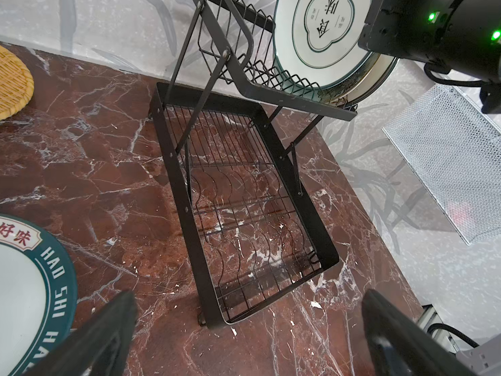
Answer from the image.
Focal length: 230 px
1. Which vertical edge of the frame is the closest one to the white teal-rimmed plate at pixel (x=2, y=284), left or right?
left
2. Trimming one side off the image so that the part of the white teal-rimmed plate at pixel (x=2, y=284) is cut out, which side goes, the right or left?
left
